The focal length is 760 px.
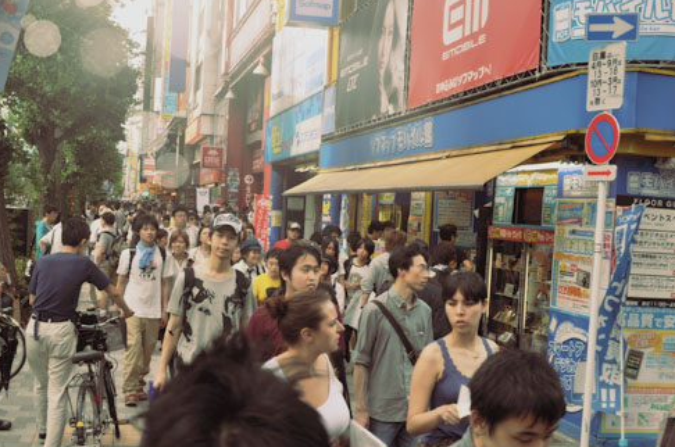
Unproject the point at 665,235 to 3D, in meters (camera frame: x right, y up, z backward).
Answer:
(3.30, -0.12, -7.79)

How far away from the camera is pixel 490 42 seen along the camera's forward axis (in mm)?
9936

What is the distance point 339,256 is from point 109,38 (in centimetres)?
1337

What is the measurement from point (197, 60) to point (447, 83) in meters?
45.3

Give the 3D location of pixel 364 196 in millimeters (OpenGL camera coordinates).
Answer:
(607, 609, -17198)

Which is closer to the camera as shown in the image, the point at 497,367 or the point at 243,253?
the point at 497,367

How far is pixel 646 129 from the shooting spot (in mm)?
7658

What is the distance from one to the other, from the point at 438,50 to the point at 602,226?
5.86m

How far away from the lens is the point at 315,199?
22331mm

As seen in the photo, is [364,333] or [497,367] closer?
[497,367]

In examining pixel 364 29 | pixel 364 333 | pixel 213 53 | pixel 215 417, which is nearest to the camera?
pixel 215 417

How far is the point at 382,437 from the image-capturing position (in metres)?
5.03

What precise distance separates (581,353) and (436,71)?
547cm

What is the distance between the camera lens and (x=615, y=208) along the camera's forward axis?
302 inches

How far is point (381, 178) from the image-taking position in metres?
12.7

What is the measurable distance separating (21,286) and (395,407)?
1046 centimetres

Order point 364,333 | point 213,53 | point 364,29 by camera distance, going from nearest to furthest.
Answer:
point 364,333
point 364,29
point 213,53

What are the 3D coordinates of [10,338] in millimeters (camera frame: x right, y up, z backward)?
(-3447, -1207, -7890)

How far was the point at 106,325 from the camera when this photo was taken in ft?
22.8

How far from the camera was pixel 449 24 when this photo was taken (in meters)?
11.6

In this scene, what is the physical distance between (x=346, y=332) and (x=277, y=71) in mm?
18244

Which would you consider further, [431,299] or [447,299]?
[431,299]

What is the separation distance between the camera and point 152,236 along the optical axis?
839 cm
